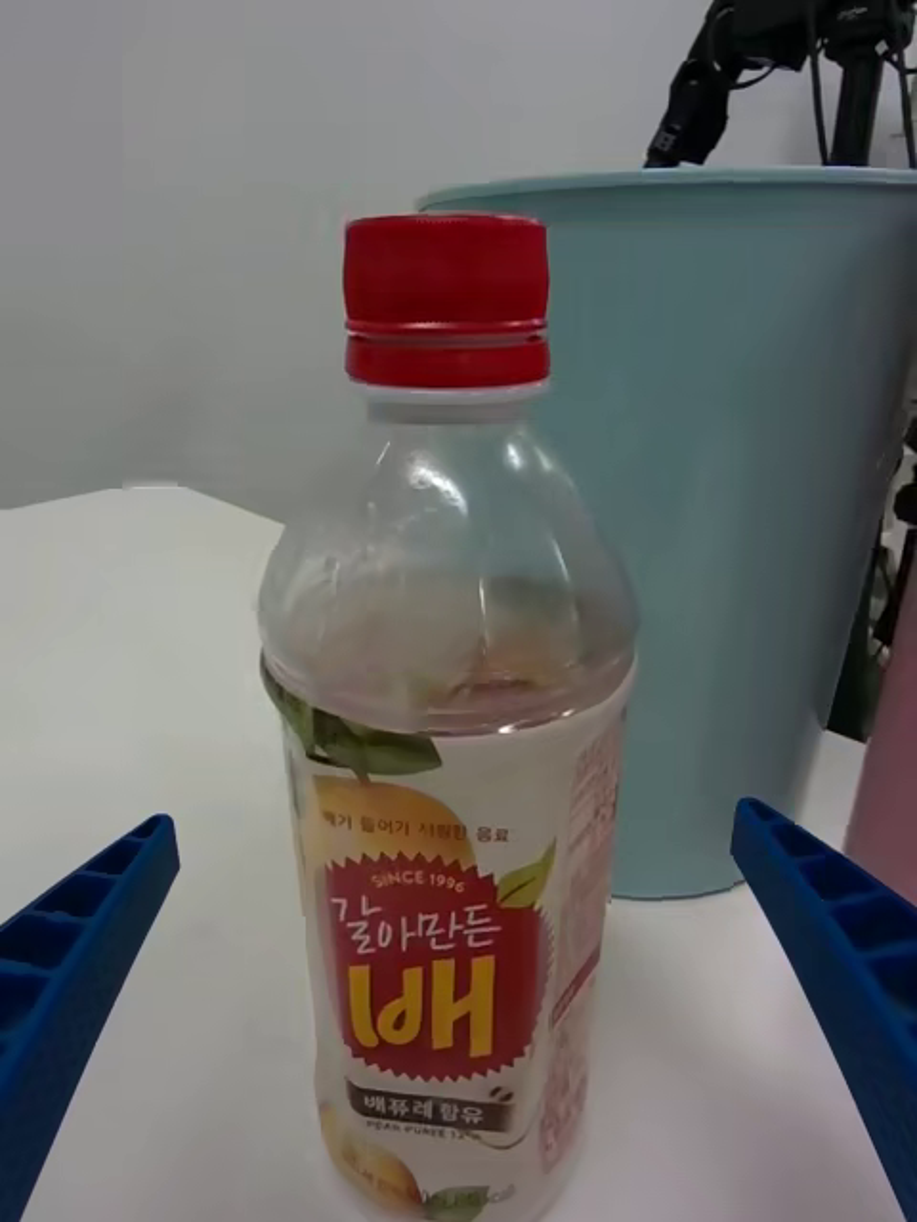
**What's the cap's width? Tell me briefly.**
2.9 cm

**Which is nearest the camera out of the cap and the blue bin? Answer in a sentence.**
That's the cap.

